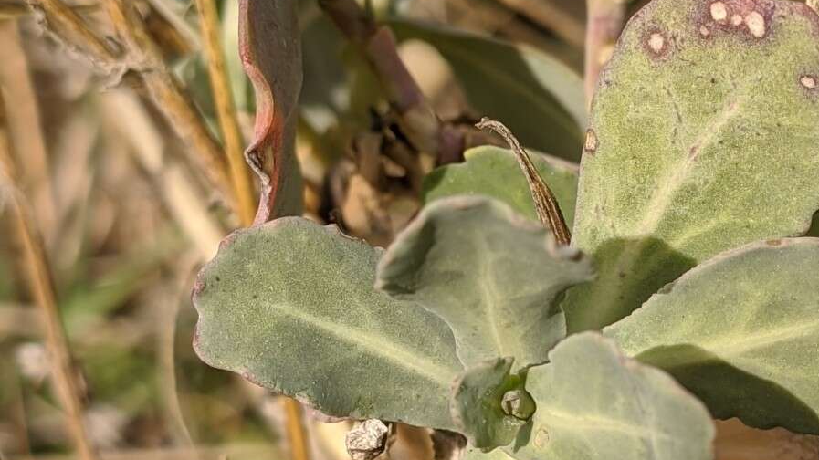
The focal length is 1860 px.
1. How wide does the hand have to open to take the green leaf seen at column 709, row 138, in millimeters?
Roughly 31 mm.
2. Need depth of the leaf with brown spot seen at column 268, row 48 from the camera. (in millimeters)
Looks like 230 mm.
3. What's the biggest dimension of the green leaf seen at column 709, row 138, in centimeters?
4.8 cm or so.
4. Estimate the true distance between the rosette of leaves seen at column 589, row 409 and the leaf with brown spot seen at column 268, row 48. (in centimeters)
Looks like 6.0 cm.
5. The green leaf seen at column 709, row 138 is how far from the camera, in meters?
Roughly 0.230 m from the viewpoint.
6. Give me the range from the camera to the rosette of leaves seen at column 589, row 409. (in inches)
It's roughly 8.8 in from the lens.
